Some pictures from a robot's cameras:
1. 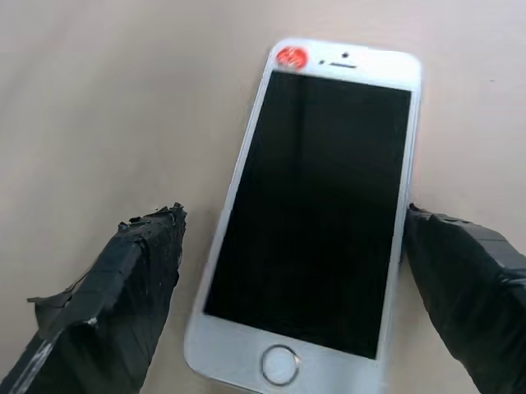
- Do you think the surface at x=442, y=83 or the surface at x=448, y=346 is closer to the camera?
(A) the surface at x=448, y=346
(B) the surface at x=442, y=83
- (A) the surface at x=448, y=346
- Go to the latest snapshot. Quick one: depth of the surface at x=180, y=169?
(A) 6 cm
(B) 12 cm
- (B) 12 cm
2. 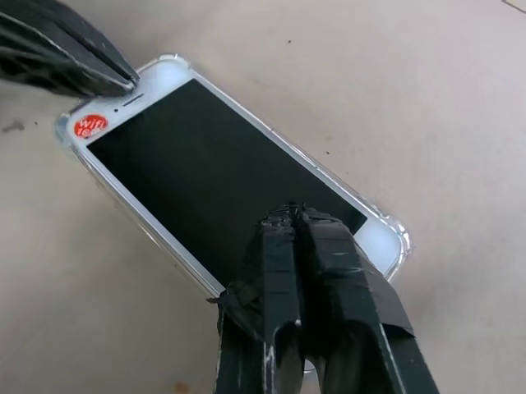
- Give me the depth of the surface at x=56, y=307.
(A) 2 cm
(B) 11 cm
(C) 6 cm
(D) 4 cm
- (B) 11 cm
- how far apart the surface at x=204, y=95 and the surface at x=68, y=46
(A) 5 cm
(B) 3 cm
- (A) 5 cm
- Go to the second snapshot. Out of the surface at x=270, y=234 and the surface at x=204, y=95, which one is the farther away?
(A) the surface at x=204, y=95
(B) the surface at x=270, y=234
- (A) the surface at x=204, y=95
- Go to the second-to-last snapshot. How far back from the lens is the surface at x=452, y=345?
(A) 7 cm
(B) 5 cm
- (A) 7 cm
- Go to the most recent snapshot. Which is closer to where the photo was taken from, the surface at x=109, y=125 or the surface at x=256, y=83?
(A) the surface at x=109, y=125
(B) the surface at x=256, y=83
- (A) the surface at x=109, y=125
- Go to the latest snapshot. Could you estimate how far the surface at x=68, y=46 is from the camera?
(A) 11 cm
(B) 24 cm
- (A) 11 cm
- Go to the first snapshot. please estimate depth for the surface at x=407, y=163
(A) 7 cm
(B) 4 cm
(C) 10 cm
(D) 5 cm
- (C) 10 cm
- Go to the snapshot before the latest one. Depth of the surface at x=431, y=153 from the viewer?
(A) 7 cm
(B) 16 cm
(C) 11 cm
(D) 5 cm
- (C) 11 cm
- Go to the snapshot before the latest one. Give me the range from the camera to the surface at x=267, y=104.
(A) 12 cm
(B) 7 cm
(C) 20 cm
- (A) 12 cm
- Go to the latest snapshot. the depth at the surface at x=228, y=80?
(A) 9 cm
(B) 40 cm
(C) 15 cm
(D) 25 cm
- (C) 15 cm
